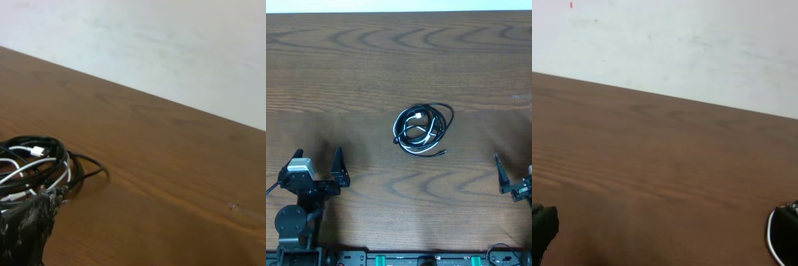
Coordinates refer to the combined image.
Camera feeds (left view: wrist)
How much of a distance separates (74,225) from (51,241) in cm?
2.8

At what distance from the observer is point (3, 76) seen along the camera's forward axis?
627mm

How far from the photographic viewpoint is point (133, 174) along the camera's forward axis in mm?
371

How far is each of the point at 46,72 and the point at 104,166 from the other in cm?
42.4

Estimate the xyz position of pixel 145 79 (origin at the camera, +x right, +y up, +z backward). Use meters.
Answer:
(0.037, 0.144, -0.646)

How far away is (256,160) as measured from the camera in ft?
1.458

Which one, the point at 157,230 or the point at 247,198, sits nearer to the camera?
the point at 157,230

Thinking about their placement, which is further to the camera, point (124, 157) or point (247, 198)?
point (124, 157)

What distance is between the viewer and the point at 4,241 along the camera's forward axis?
0.073 metres

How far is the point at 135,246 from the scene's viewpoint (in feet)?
0.888

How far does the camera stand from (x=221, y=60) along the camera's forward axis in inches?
21.21

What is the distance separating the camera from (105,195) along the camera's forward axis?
33.1 centimetres

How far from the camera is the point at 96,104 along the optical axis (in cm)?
55.9

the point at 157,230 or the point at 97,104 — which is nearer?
the point at 157,230

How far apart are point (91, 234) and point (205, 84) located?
1.455 ft

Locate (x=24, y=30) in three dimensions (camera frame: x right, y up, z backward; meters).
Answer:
(-0.316, 0.304, -0.755)

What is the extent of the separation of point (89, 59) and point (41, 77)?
0.138 m
